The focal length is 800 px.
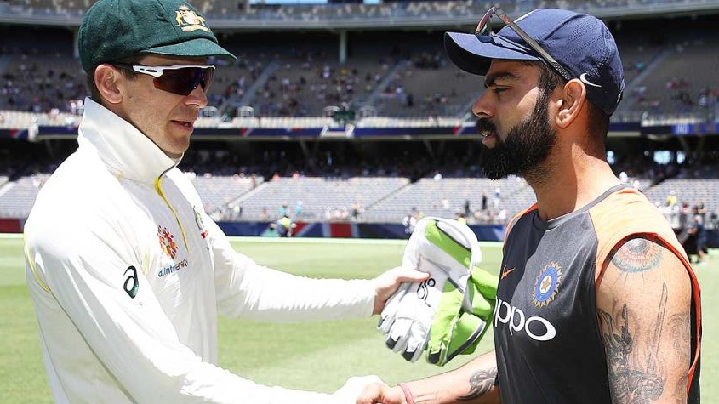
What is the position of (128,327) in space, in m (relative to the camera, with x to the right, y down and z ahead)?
(-0.76, 0.41, 2.65)

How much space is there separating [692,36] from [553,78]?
53.4m

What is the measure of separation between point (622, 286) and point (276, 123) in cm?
5080

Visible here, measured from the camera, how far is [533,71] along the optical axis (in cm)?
277

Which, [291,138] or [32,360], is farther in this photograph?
[291,138]

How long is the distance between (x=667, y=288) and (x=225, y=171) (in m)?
52.7

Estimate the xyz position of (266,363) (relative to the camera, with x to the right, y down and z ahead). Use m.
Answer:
(-1.07, 1.87, 9.26)

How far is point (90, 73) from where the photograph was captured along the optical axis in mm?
3206

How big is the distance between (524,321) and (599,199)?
47 centimetres

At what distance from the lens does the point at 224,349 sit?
33.3 ft

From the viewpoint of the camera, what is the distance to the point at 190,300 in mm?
3163

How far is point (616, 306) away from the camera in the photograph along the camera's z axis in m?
2.30

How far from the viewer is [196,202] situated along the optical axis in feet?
12.1

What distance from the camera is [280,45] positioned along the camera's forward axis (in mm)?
60963

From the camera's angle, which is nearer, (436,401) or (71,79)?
(436,401)

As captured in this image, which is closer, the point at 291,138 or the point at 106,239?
the point at 106,239

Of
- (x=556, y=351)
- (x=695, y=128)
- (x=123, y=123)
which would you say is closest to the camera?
(x=556, y=351)

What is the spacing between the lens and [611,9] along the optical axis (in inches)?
1932

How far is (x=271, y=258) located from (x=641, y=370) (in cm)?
2261

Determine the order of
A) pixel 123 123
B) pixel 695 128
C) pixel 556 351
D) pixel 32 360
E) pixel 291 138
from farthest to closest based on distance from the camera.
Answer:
pixel 291 138 → pixel 695 128 → pixel 32 360 → pixel 123 123 → pixel 556 351

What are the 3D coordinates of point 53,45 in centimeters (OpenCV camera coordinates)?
(-2316, -1184, 6129)

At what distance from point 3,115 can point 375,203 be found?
27.1 meters

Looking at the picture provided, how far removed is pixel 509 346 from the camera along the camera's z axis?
2746 mm
